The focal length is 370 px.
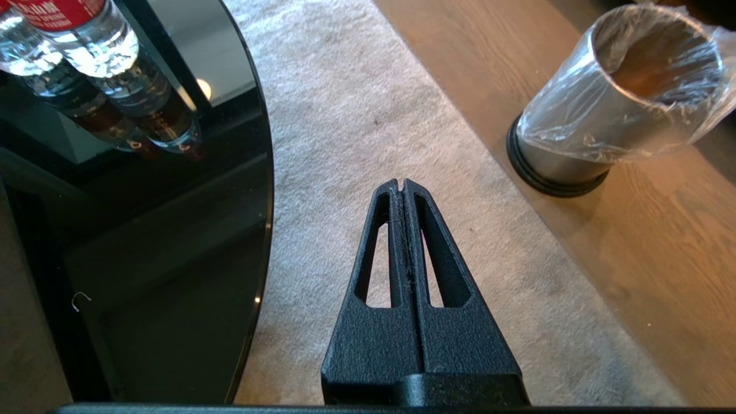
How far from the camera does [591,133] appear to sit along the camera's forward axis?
58.1 cm

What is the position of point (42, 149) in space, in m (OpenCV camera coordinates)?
(-0.282, -0.056, 0.324)

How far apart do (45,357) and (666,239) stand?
1.00 meters

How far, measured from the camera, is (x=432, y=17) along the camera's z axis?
0.98 m

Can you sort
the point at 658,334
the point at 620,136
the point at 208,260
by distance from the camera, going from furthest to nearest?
the point at 658,334 > the point at 620,136 > the point at 208,260

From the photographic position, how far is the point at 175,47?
366mm

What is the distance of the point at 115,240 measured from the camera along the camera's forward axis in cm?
30.0

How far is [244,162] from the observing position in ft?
1.08

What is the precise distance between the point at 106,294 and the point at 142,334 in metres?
0.04

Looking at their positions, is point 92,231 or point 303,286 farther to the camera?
point 303,286

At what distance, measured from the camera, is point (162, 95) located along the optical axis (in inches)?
13.65

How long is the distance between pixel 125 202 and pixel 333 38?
760mm

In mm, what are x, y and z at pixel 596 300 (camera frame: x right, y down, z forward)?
(449, 170, 733)

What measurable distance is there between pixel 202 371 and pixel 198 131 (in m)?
0.20

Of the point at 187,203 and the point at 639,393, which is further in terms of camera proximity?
the point at 639,393

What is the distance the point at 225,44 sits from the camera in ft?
1.21

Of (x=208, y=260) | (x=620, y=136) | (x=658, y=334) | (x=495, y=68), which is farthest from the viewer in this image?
(x=495, y=68)

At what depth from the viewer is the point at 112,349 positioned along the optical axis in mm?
271

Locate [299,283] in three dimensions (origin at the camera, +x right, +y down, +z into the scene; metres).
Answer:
(-0.132, 0.135, 0.732)

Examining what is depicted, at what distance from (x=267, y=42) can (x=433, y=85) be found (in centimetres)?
42.0

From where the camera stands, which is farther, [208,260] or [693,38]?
[693,38]

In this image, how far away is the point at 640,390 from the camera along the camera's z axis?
2.230 ft

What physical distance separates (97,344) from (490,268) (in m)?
0.65
